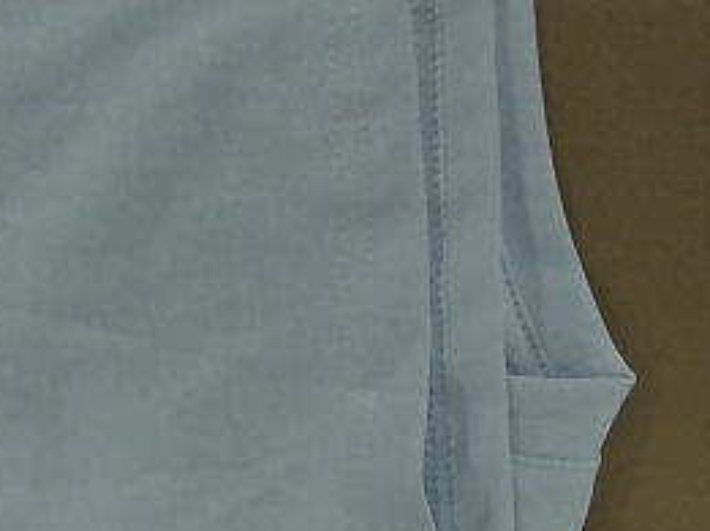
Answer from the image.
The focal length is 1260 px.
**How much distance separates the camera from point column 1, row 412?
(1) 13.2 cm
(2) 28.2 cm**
2

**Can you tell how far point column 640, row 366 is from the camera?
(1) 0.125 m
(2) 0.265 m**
2

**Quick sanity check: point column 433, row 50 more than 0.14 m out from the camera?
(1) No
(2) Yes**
2

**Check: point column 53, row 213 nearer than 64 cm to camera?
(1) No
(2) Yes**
2

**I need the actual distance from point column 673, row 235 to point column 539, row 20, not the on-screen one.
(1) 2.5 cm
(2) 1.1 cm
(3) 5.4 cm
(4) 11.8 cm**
3

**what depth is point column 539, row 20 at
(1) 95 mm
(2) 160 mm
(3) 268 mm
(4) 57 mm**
3

